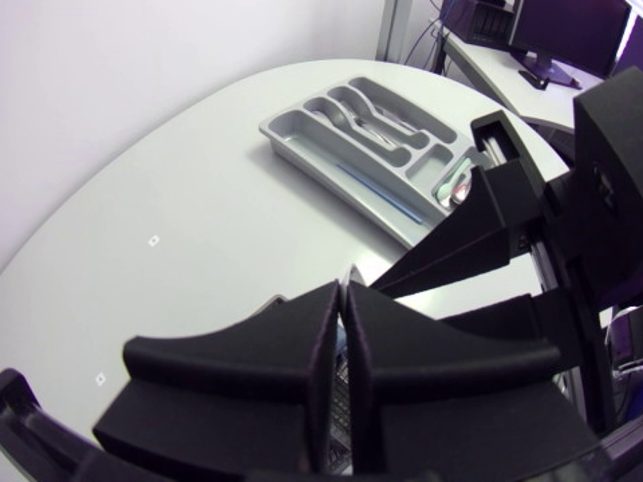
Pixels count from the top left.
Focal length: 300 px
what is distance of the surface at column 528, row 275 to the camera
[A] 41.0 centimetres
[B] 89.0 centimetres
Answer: [A] 41.0 centimetres
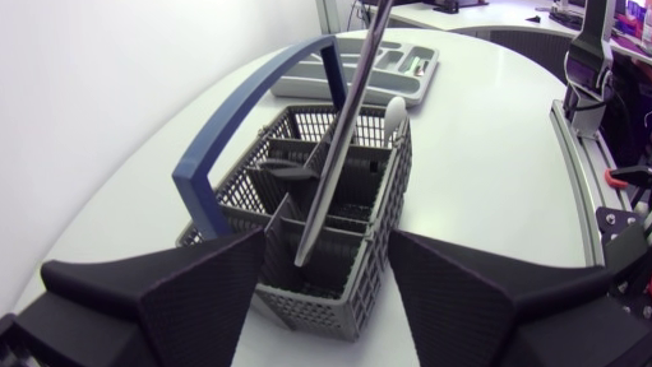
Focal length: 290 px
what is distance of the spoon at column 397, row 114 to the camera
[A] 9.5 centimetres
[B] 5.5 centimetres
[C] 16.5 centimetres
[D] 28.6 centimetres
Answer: [D] 28.6 centimetres
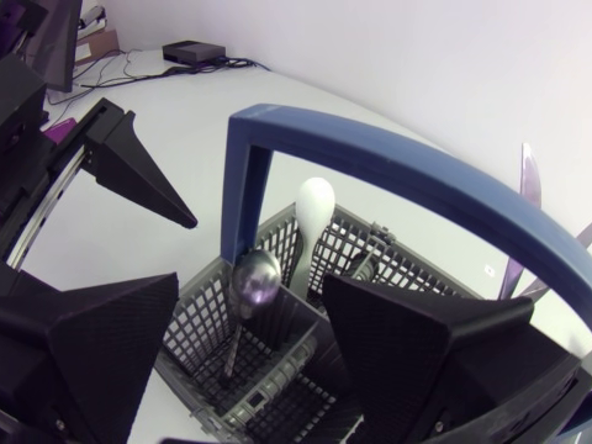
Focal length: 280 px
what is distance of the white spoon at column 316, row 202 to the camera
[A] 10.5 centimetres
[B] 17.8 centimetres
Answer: [B] 17.8 centimetres
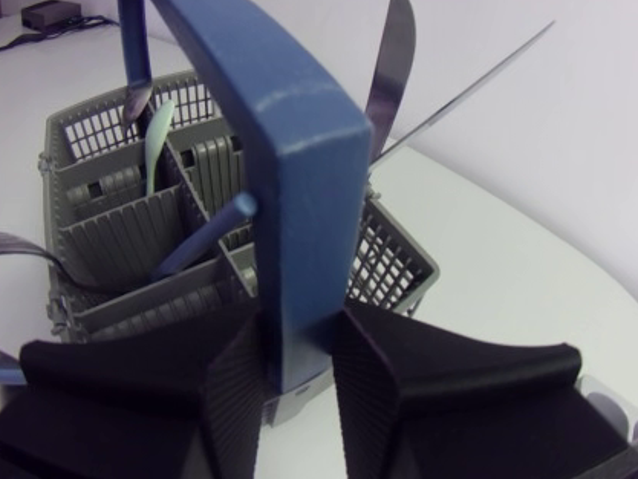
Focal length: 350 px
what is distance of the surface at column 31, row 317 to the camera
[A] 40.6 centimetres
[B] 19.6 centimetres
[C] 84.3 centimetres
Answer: [B] 19.6 centimetres
